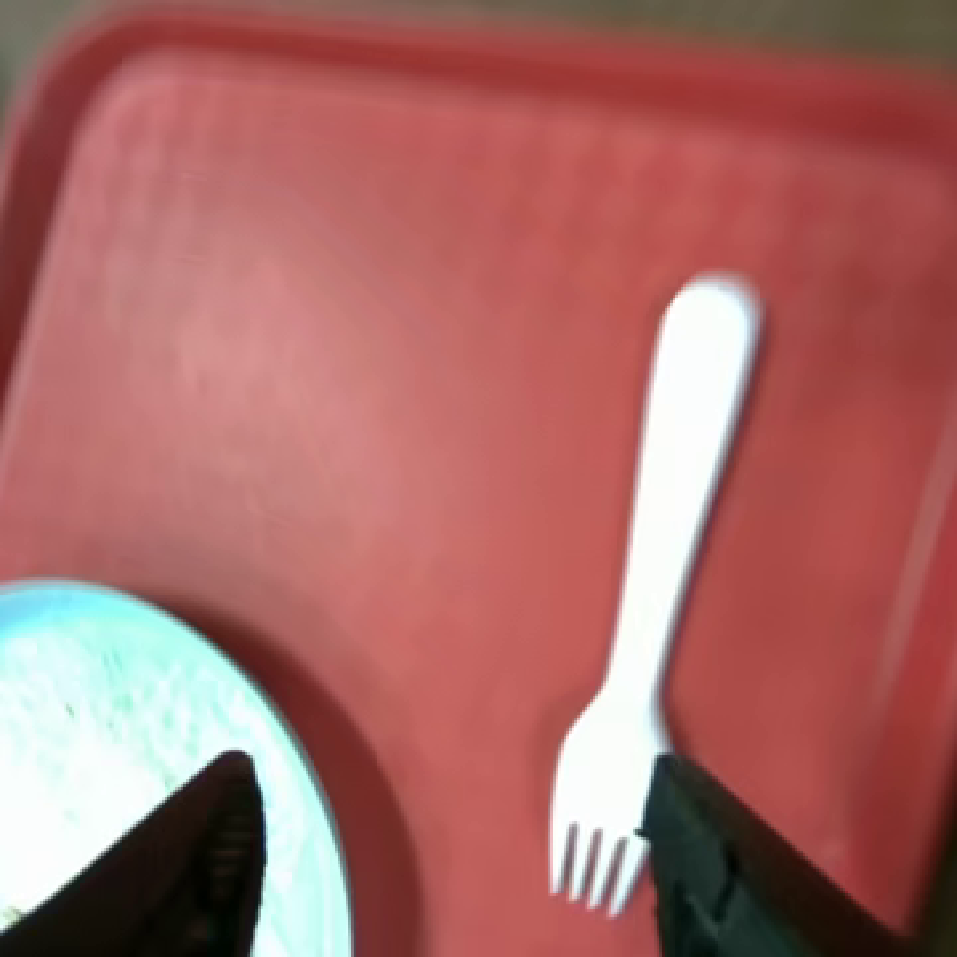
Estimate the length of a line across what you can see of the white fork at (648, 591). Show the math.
Actual size ≈ 15.9 cm
Edges: (584, 890), (717, 277)
Size in pixels = sqrt((717 - 584)^2 + (890 - 277)^2) = 627 px
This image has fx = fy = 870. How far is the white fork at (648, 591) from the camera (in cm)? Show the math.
Depth = focal length * actual size / size in pixels = 870 * 15.9 / 627 = 22.1 cm
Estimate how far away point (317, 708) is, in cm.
24.4
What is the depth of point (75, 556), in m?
0.273
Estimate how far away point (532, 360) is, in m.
0.233
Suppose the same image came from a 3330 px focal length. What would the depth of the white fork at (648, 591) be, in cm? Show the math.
Depth = focal length * actual size / size in pixels = 3330 * 15.9 / 627 = 84.4 cm
